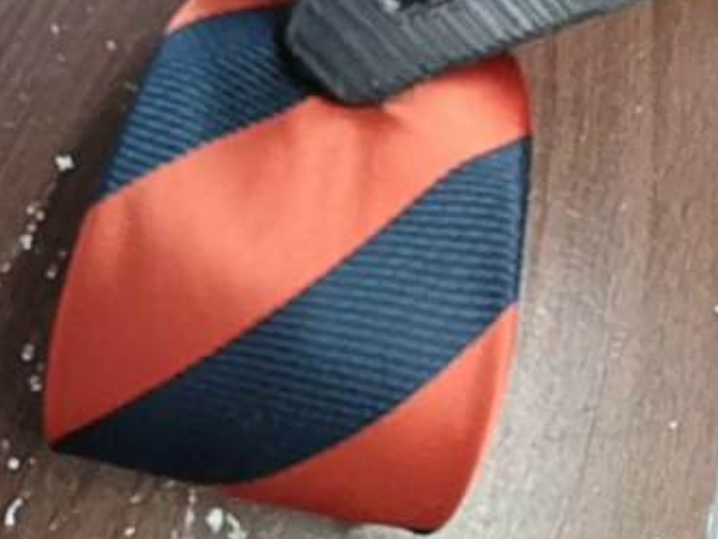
Prompt: Taking 6 cm as the threshold, is the spot at pixel (x=329, y=146) beyond it from the camera? (Y/N)
Response: Y

Prompt: What's the camera's distance to the spot at pixel (x=568, y=129), in cm?
Response: It's roughly 17.0 cm from the lens.

Prompt: Range to the spot at pixel (x=281, y=529), in cm?
Response: Somewhere near 12.4 cm.

Prompt: What's the depth to the spot at pixel (x=127, y=16), in cm?
Response: Roughly 15.5 cm.

Prompt: Checking: how far is the spot at pixel (x=619, y=31) from my camera right now, in cm?
Response: 18.7 cm, roughly.

Prompt: quick q: the spot at pixel (x=35, y=396) under 27 cm from the cam? (Y/N)
Response: Y

Prompt: the depth at the spot at pixel (x=388, y=466), in cm?
Response: It's about 8.8 cm away.

Prompt: Judging from the image, how far is the spot at pixel (x=388, y=466) from the spot at pixel (x=281, y=529), in cm?
Response: roughly 4.5 cm

